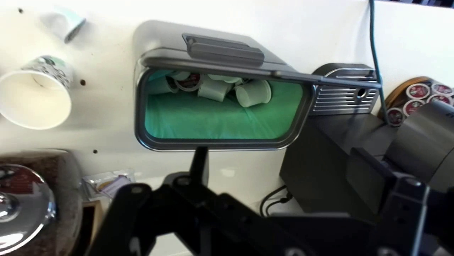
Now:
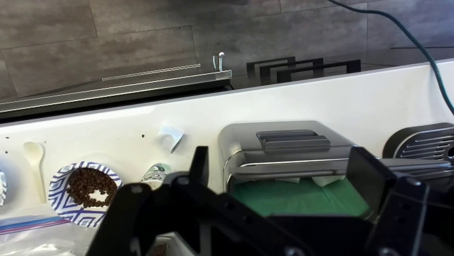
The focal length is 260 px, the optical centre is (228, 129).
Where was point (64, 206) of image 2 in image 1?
out of view
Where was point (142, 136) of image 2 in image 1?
[19, 10]
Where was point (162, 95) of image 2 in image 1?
out of view
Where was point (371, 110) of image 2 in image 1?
[306, 37]
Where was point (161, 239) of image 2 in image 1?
[53, 151]
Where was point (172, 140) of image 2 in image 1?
[65, 23]
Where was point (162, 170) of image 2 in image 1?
[51, 63]
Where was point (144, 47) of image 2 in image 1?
out of view
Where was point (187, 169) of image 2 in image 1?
[89, 70]
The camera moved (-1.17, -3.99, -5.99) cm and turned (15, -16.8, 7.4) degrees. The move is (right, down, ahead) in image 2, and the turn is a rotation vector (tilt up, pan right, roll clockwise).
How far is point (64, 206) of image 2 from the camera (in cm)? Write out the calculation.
Match in image 1: out of view, so can't triangulate
Estimated depth: about 53.4 cm
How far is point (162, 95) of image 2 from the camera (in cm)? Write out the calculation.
Match in image 1: out of view, so can't triangulate
Estimated depth: about 58.3 cm
